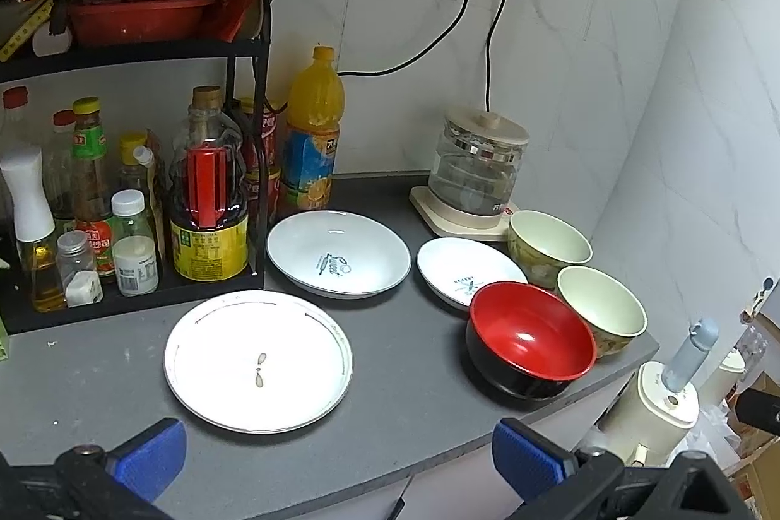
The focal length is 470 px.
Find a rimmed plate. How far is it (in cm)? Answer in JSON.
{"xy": [249, 360], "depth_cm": 52.0}
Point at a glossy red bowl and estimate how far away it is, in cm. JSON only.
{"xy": [529, 346], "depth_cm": 58.5}
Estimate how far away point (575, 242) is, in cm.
74.5
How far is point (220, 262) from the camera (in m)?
0.563
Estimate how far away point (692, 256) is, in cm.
101.7
